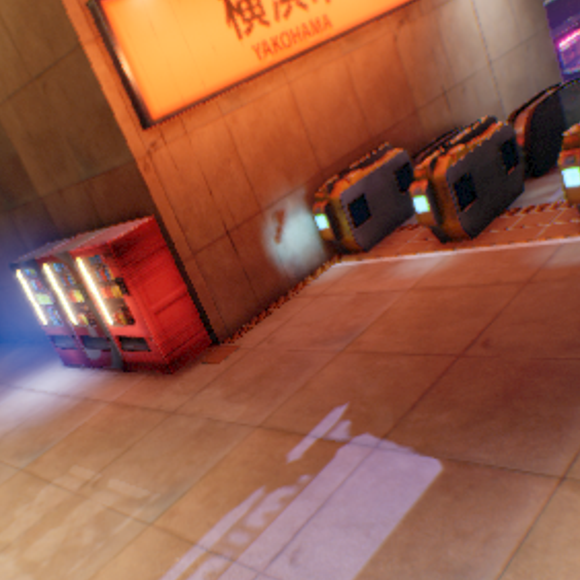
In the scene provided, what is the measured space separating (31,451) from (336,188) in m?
5.93

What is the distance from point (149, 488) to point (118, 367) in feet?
12.6

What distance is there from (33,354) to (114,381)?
13.6ft

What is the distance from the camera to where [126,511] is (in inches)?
240

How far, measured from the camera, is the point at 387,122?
1235 cm

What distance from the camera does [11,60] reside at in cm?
921

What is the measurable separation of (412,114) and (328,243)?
3473 mm

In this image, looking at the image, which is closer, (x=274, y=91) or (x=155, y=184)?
(x=155, y=184)

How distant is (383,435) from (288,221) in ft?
17.3

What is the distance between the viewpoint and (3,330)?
15.0m

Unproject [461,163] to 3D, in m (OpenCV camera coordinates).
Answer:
(2.22, -1.66, 9.35)

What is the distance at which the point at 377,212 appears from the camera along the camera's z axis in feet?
35.9

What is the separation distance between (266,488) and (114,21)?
19.7ft

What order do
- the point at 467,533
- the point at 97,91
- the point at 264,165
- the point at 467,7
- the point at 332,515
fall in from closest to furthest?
1. the point at 467,533
2. the point at 332,515
3. the point at 97,91
4. the point at 264,165
5. the point at 467,7

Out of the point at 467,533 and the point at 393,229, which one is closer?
the point at 467,533

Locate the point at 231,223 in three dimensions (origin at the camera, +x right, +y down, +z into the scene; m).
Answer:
(-0.90, -0.95, 9.63)

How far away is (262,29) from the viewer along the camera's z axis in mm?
9985

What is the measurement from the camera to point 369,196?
1080cm

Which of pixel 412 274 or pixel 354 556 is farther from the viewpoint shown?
pixel 412 274

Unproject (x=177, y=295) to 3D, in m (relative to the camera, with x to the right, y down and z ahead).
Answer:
(-1.60, 0.09, 9.09)

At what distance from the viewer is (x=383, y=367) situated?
22.8 feet

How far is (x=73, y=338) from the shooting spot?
34.3ft

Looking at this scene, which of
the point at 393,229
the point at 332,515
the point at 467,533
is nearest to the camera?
the point at 467,533
